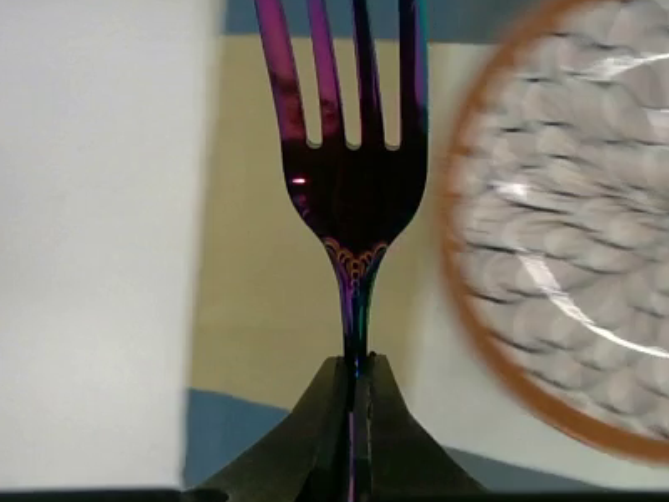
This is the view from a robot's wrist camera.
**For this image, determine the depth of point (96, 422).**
Roughly 0.416 metres.

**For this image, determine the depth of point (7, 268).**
Roughly 0.432 metres.

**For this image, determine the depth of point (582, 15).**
Roughly 0.262 metres.

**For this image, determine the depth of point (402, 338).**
Roughly 0.328 metres.

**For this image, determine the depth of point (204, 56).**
Roughly 0.360 metres.

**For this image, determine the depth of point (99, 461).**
Roughly 0.419 metres.

